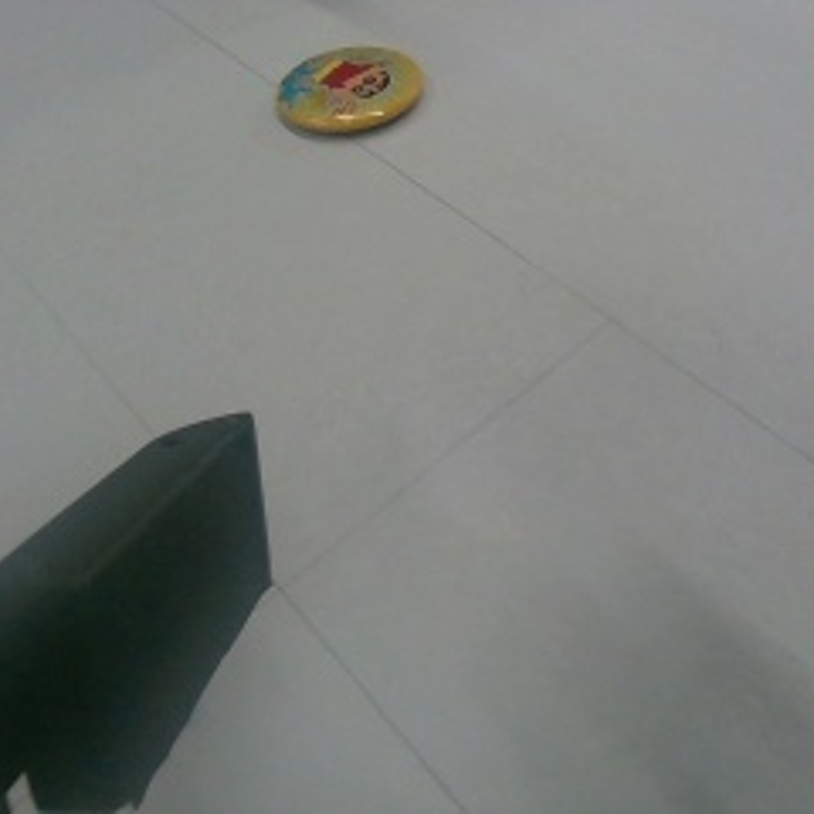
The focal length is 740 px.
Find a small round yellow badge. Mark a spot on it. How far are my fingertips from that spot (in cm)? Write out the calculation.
Where the fingertips would meet: at (579, 449), depth ≈ 11.2 cm
Small round yellow badge: at (354, 86), depth ≈ 21.6 cm
Ahead = object depth − fingertip depth = 21.6 − 11.2 = 10.4 cm
Right of the fingertips ≈ -5.8 cm
Down from the fingertips ≈ -10.1 cm
Straight-line distance = √(ahead² + right² + down²) = √(10.4² + (-5.8)² + (-10.1)²) = 15.6 cm
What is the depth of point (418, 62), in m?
0.235
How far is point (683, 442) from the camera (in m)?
0.153
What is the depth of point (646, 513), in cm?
14.4
